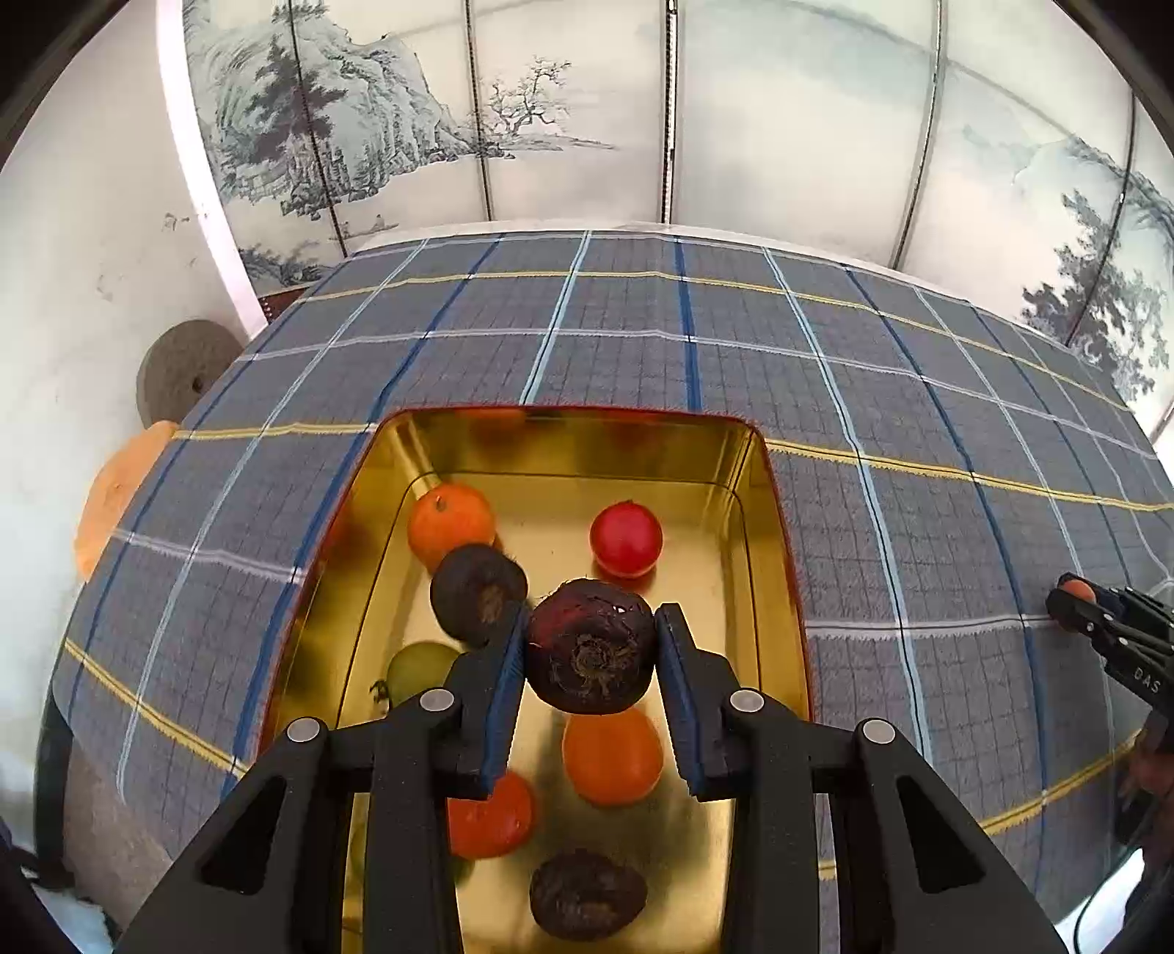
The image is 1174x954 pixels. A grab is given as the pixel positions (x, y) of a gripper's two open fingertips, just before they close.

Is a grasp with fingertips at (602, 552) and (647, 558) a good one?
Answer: No

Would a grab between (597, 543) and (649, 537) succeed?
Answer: No

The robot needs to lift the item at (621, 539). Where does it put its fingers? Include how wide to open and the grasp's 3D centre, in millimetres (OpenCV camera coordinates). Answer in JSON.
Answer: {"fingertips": [[567, 548], [682, 557]], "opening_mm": 51, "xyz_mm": [16, 25, 198]}

